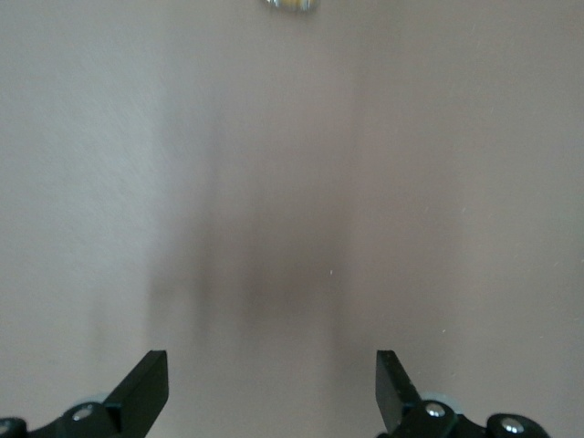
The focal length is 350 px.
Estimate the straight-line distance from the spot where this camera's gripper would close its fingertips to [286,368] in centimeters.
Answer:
10.7

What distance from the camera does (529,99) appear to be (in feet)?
1.003

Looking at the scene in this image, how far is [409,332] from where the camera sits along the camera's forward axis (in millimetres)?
288

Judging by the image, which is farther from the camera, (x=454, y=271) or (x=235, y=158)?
(x=454, y=271)

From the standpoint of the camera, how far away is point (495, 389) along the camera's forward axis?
0.317 m

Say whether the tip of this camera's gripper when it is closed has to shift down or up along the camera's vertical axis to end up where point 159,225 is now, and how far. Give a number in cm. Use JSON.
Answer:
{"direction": "up", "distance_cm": 6.0}

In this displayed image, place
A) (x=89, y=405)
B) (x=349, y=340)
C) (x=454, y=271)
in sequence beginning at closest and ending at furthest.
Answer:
(x=89, y=405), (x=349, y=340), (x=454, y=271)

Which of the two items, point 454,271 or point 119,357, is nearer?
point 119,357

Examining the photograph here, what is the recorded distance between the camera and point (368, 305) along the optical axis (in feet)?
0.906

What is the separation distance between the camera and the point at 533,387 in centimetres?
33.0

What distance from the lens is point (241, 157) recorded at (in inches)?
9.50

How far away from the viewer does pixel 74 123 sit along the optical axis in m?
0.213

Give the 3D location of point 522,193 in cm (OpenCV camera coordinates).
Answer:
(20.2, -2.6, 31.1)

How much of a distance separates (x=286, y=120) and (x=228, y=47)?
0.061m

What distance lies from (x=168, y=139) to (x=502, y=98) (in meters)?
0.272

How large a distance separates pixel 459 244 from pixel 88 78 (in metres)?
0.296

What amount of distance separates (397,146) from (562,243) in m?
0.196

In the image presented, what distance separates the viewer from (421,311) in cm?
29.0

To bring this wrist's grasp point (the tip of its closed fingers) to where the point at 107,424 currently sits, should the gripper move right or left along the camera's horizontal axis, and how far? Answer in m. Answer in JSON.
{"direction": "left", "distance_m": 0.042}

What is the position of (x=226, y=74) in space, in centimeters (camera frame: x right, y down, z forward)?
(-4.5, -9.9, 23.5)

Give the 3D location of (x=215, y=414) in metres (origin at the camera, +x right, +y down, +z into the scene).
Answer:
(-0.056, 0.136, 0.249)

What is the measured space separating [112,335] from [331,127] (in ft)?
0.673

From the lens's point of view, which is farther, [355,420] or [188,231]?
[355,420]

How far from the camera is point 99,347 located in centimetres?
22.5

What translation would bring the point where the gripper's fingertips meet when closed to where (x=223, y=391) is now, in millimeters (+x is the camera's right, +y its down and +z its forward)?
(-40, 57, 85)

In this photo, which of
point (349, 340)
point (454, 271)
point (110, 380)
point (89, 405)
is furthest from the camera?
point (454, 271)

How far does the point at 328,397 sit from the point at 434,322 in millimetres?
107
